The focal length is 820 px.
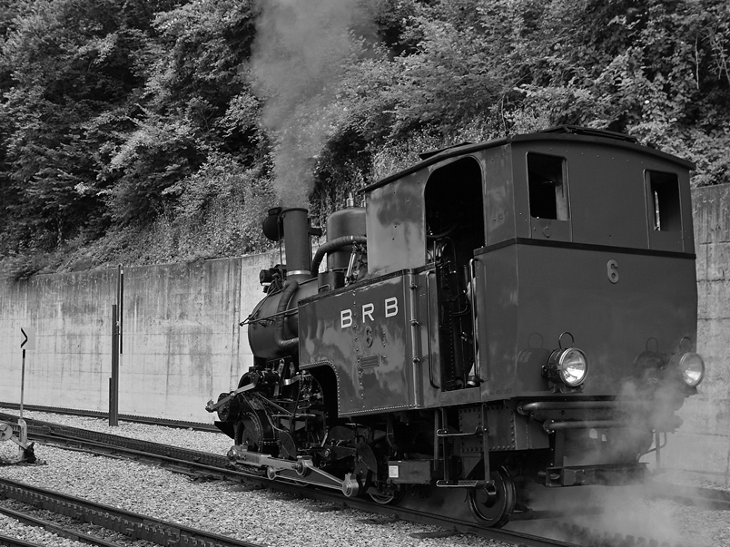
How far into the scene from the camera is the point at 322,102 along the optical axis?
1355 centimetres

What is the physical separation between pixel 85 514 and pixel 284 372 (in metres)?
2.49

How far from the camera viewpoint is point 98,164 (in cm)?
2125

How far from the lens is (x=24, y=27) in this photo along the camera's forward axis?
70.9 feet

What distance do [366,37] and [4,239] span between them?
15.4 meters

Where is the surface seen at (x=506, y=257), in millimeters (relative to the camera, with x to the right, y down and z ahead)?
(965, -111, 5654)

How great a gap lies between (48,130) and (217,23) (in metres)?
7.42

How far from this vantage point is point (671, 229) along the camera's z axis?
21.0 ft

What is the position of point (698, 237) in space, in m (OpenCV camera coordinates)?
(3.61, -0.39, 8.99)

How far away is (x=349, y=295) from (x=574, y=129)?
2333mm

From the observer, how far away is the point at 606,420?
5939 millimetres

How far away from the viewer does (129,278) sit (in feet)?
56.9

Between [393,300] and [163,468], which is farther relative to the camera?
[163,468]

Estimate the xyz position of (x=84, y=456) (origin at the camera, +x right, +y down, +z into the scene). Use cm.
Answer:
(-382, 250, 1114)

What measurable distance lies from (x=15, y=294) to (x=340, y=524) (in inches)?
636

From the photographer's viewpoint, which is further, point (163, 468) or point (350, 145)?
point (350, 145)

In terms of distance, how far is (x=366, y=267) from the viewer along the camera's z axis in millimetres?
7503

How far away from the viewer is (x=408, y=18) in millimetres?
13941

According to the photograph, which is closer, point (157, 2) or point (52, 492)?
point (52, 492)

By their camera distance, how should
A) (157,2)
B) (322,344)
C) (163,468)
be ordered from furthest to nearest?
(157,2) → (163,468) → (322,344)

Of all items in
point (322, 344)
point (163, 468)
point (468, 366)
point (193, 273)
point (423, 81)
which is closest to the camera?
point (468, 366)

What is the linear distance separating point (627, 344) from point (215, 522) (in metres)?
3.78

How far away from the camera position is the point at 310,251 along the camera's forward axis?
29.5 ft
